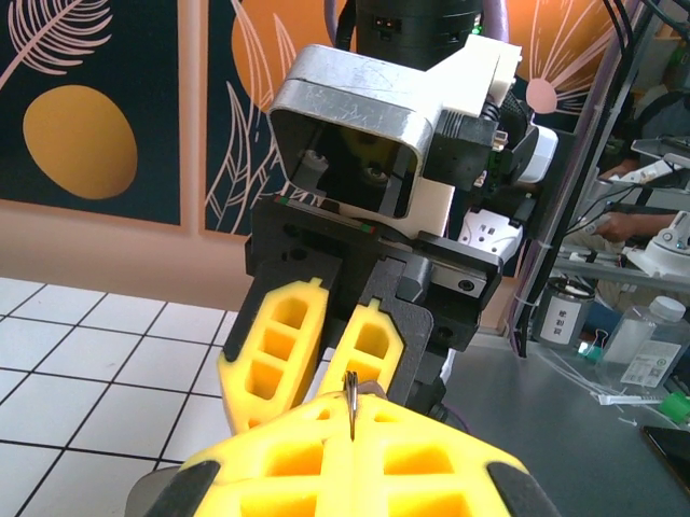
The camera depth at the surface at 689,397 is 669mm.
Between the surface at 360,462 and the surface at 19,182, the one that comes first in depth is the surface at 360,462.
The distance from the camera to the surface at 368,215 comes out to 169mm.
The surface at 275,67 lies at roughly 617mm from the camera.
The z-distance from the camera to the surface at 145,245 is 744mm.
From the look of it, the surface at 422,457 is 73mm from the camera.
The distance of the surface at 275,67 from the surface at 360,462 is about 642mm.
